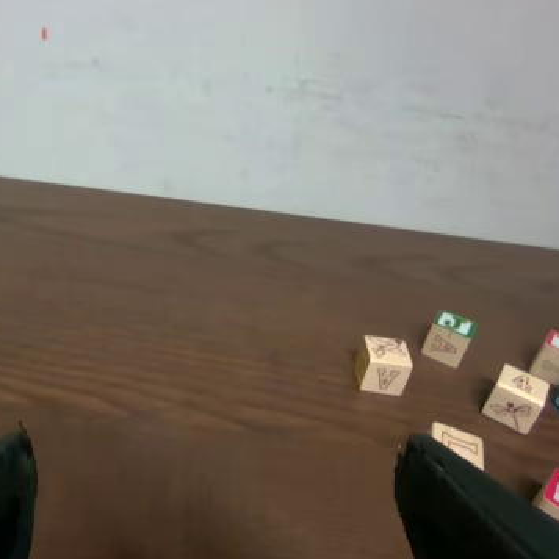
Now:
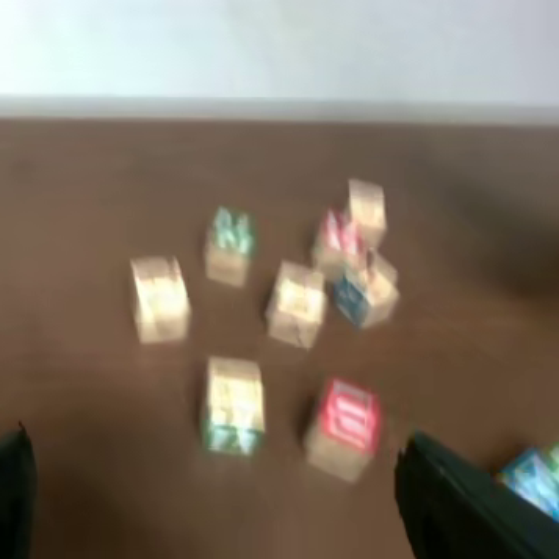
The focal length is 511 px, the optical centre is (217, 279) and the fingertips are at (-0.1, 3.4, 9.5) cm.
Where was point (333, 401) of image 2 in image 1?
[557, 480]
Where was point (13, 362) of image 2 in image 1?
[257, 381]
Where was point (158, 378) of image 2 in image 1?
[376, 422]
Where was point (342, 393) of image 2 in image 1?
out of view
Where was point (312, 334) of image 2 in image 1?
[529, 422]
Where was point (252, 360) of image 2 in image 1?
[475, 434]
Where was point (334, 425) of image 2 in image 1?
out of view
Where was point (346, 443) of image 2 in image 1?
out of view
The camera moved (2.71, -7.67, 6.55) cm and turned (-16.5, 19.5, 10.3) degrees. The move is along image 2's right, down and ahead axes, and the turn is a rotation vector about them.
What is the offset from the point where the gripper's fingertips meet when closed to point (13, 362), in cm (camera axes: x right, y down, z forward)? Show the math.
Same point in image 1: (257, 381)
Lens distortion: small
Without the rotation = (257, 381) rotated by (16.5, -19.5, -10.3) degrees = (85, 240)
Shift in y = 240 - 362 = -122 px
Pixels from centre = 240 - 279 = -39 px
Depth = (focal length * move down - pixels from centre * move ahead) / shift = (511 * (-7.67) - (-39) * 6.55) / (-122) = (-3919.37 - (-255.45)) / (-122) = -3663.92 / (-122) = 30.0 cm
Right of the camera = (x - centre x) * depth / focal length = (13 - 217) * 30.0 / 511 = -12.0 cm
Down from the camera = (y - centre y) * depth / focal length = (362 - 279) * 30.0 / 511 = 4.9 cm
From the fingertips = (right, down, depth) - fingertips = (-12.0, 4.9, 30.0) - (-0.1, 3.4, 9.5) = (-11.9, 1.5, 20.5) cm
Would the fingertips close on that exact spot? no
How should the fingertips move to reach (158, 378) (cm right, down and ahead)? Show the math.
Same point in image 1: (376, 422)
Lens distortion: small
Without the rotation = (376, 422) rotated by (16.5, -19.5, -10.3) degrees = (203, 255)
Shift in y = 255 - 378 = -123 px
Pixels from centre = 255 - 279 = -24 px
Depth = (focal length * move down - pixels from centre * move ahead) / shift = (511 * (-7.67) - (-24) * 6.55) / (-123) = (-3919.37 - (-157.2)) / (-123) = -3762.17 / (-123) = 30.6 cm
Right of the camera = (x - centre x) * depth / focal length = (158 - 217) * 30.6 / 511 = -3.5 cm
Down from the camera = (y - centre y) * depth / focal length = (378 - 279) * 30.6 / 511 = 5.9 cm
From the fingertips = (right, down, depth) - fingertips = (-3.5, 5.9, 30.6) - (-0.1, 3.4, 9.5) = (-3.4, 2.5, 21.1) cm
Would the fingertips close on that exact spot? no
